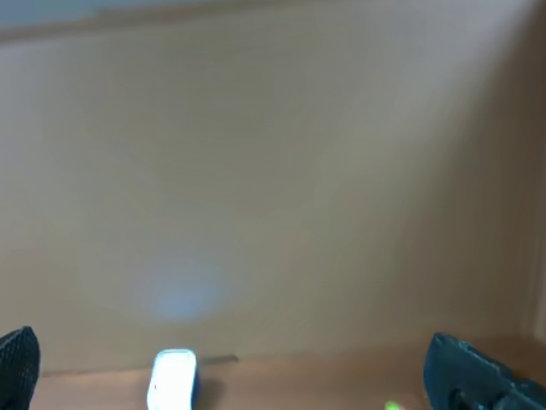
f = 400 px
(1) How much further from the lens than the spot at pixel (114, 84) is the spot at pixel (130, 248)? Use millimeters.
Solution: 120 mm
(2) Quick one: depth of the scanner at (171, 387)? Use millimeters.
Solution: 801 mm
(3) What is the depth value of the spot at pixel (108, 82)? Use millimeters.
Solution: 707 mm
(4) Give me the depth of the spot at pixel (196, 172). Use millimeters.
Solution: 781 mm
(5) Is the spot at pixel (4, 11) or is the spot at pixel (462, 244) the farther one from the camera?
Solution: the spot at pixel (462, 244)
